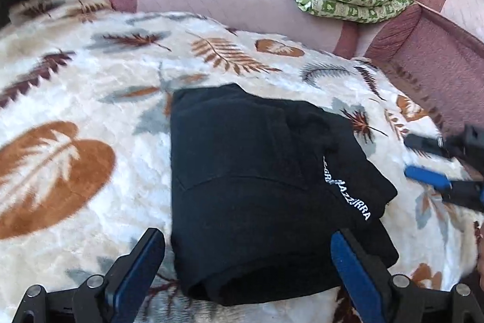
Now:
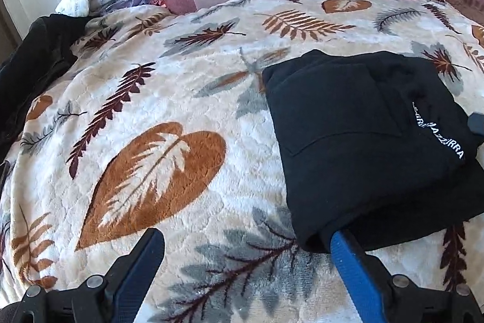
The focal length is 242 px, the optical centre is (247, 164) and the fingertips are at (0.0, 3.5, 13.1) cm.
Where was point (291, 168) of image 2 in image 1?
[181, 203]
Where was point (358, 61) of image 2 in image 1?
[276, 105]
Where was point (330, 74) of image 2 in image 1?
[245, 111]
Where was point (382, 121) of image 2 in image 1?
[290, 170]
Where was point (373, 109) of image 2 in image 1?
[282, 156]
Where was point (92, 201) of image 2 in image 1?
out of view
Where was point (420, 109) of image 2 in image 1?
[331, 164]
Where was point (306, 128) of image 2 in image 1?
[205, 162]
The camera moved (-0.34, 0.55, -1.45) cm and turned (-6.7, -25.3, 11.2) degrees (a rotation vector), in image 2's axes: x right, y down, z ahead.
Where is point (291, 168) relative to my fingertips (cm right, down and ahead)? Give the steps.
Same point in image 1: (181, 203)
Lens distortion: small
Without the rotation = (181, 203) rotated by (6.7, 25.3, -11.2) degrees = (295, 175)
Shift in y = 175 - 168 = 7 px, too small to triangulate
Estimated depth ≈ 15.1 cm
Right of the camera = (x - centre x) · depth / focal length = (291 - 247) · 15.1 / 242 = 2.7 cm
Down from the camera = (y - centre y) · depth / focal length = (168 - 164) · 15.1 / 242 = 0.2 cm
Offset = (right, down, depth) - fingertips = (2.7, 0.2, 15.1) - (0.0, 3.5, 13.1) = (2.7, -3.3, 2.0) cm
If I closed now, would that point be between the fingertips? no
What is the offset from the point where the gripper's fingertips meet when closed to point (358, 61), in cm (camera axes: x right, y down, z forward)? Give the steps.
Same point in image 1: (276, 105)
Lens distortion: too large to triangulate
Estimated depth ≈ 18.3 cm
Right of the camera ≈ 9.8 cm
Down from the camera ≈ -9.1 cm
Offset = (right, down, depth) - fingertips = (9.8, -9.1, 18.3) - (0.0, 3.5, 13.1) = (9.8, -12.6, 5.2) cm
If I closed now, would that point be between the fingertips? no
